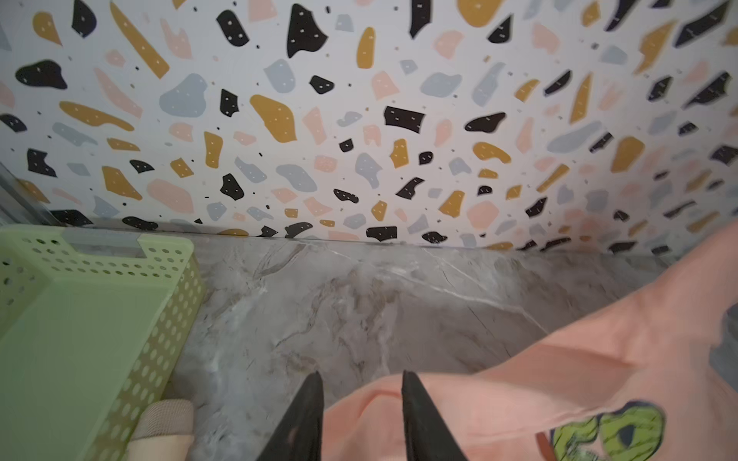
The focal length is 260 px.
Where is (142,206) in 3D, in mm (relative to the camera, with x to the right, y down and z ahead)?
(-335, -50, 393)

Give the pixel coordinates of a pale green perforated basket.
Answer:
(80, 319)

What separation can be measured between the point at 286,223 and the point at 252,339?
0.596 ft

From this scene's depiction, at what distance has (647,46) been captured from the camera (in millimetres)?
286

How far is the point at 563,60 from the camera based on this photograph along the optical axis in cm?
29.1

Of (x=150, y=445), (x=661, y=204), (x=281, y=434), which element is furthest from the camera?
(x=661, y=204)

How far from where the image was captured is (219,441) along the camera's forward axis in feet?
0.852

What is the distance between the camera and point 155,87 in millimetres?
283

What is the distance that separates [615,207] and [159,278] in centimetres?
72.3

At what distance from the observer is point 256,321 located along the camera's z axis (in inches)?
13.40

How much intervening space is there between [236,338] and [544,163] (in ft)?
1.596

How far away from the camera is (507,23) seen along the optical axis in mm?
265

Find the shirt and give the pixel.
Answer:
[559,379]

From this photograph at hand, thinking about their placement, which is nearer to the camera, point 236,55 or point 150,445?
point 150,445

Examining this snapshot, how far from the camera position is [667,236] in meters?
0.511

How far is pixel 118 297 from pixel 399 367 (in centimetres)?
37.2

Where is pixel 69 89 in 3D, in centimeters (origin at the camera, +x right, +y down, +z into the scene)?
(-31.5, -15.3, 27.8)

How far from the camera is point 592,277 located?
0.466 m

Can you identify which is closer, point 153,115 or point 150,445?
point 150,445
